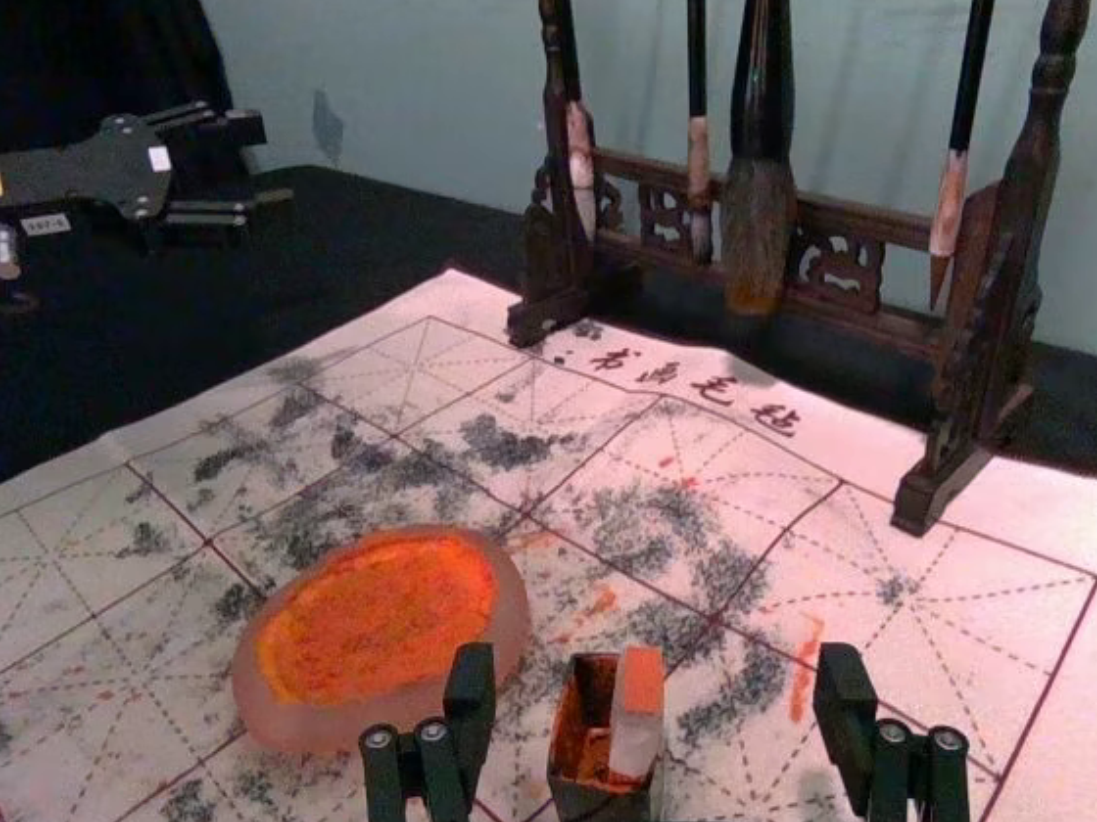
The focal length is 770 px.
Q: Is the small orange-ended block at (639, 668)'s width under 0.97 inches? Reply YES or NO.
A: YES.
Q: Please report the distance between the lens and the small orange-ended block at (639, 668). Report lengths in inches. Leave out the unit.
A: 6.8
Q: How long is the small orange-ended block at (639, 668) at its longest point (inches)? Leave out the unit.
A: 1.2
